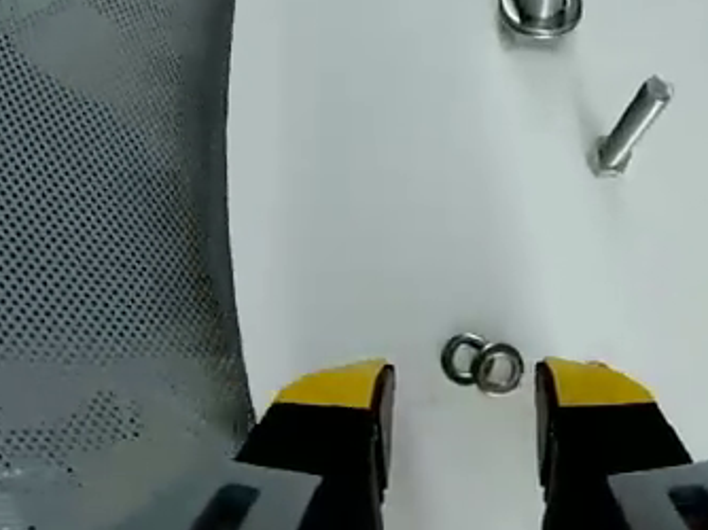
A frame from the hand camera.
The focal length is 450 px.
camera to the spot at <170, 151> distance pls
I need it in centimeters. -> The camera is 21.5cm from the spot at <170, 151>.
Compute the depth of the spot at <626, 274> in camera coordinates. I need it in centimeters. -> The spot at <626, 274> sits about 14.5cm away.
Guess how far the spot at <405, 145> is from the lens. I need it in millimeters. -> Somewhere near 175mm.
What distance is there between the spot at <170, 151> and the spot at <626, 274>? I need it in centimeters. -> Close to 21.8cm.
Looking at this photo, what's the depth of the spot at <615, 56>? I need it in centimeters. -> I'd estimate 15.4cm.
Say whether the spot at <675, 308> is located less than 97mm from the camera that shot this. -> Nope
